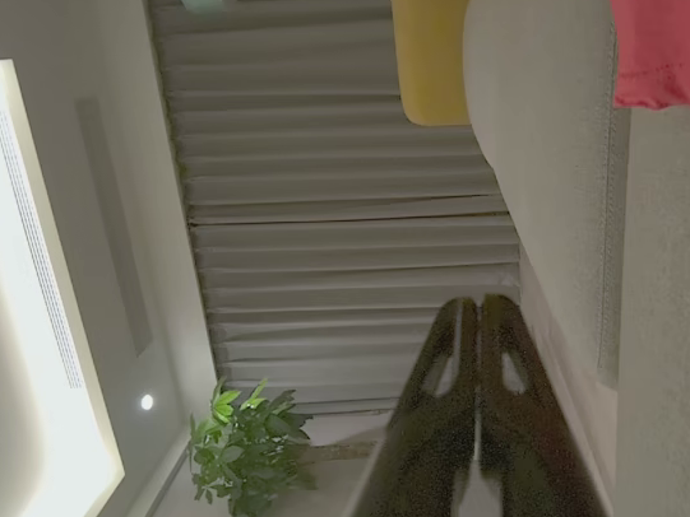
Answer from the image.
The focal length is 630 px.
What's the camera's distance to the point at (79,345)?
3.46 m
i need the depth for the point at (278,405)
3.51 m
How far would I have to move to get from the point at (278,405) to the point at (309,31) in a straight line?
2.02 m
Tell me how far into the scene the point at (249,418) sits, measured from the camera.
3.55 m
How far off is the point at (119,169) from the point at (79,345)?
1.01 m
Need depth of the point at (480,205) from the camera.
3.68 m
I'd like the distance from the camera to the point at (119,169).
3.83 m
